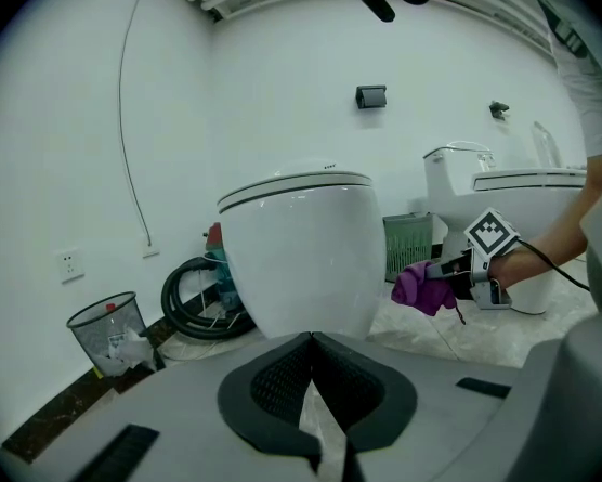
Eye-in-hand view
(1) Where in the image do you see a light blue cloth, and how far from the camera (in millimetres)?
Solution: I'd need a view that shows the light blue cloth, and this one doesn't.
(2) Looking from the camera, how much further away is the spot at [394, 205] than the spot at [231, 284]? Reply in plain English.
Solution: The range offset of the spot at [394, 205] beyond the spot at [231, 284] is 212 millimeters.
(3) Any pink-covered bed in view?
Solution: No.
